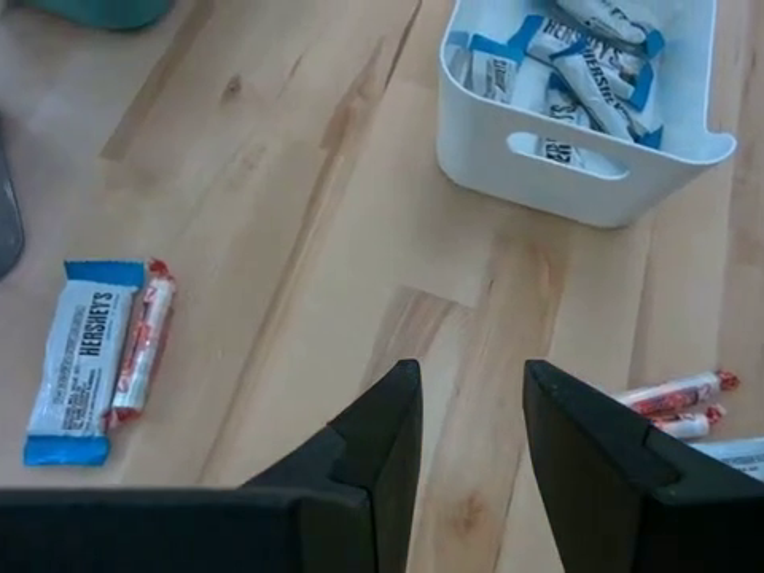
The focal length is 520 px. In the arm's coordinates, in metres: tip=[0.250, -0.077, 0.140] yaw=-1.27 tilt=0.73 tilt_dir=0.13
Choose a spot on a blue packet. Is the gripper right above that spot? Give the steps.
Blue packet: pixel (81, 358)
Spot straight below the gripper: (404, 441)
Offset right in the picture ≈ -0.147 m
Offset up in the picture ≈ 0.033 m
Picture right, in the arm's axes = (cos(yaw), sin(yaw)) = (cos(-1.27), sin(-1.27)) = (0.296, -0.955)
Picture up, in the arm's axes = (-sin(yaw), cos(yaw)) = (0.955, 0.296)
Move = offset right · picture right + offset up · picture up = -0.147 · (0.296, -0.955) + 0.033 · (0.955, 0.296) = (-0.012, 0.150) m
New position = tip + move = (0.250, -0.077) + (-0.012, 0.150) = (0.238, 0.073) m
Length of the move = √((-0.012)² + 0.150²) = 0.150 m
Lined up (within 0.02 m)? 0.150 ≥ 0.02, so no
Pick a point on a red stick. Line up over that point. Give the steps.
Red stick: pixel (145, 341)
Spot straight below the gripper: (404, 441)
Offset right in the picture ≈ -0.121 m
Offset up in the picture ≈ 0.043 m
Picture right, in the arm's axes = (cos(yaw), sin(yaw)) = (cos(-1.27), sin(-1.27)) = (0.296, -0.955)
Picture up, in the arm's axes = (-sin(yaw), cos(yaw)) = (0.955, 0.296)
Move = offset right · picture right + offset up · picture up = -0.121 · (0.296, -0.955) + 0.043 · (0.955, 0.296) = (0.005, 0.128) m
New position = tip + move = (0.250, -0.077) + (0.005, 0.128) = (0.255, 0.051) m
Length of the move = √(0.005² + 0.128²) = 0.128 m
Lined up to begin with (within 0.02 m)? 0.128 ≥ 0.02, so no
